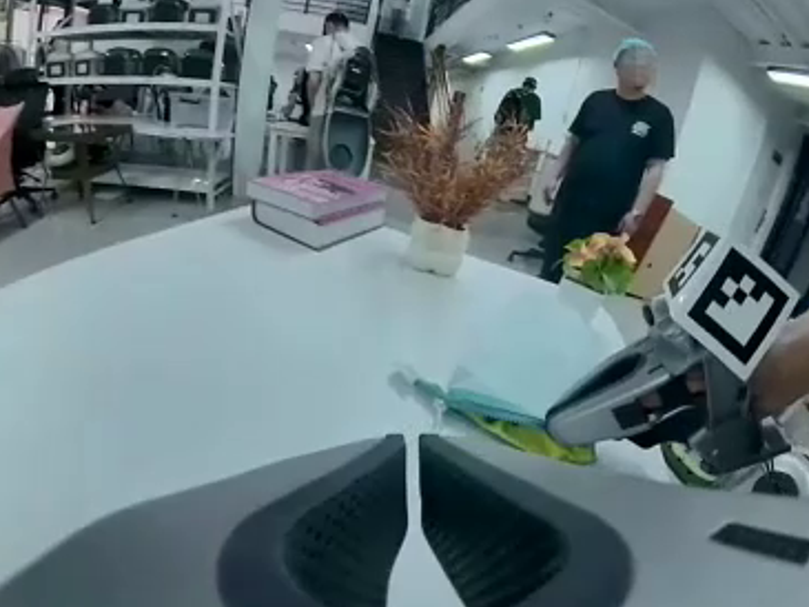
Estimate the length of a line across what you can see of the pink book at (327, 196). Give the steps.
Physical span: about 24.0 cm
Opposite edges: (249, 196), (384, 196)
Span in the image = 384 - 249 = 135 px
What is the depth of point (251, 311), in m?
0.337
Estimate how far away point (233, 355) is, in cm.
27.6
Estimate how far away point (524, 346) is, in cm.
38.9
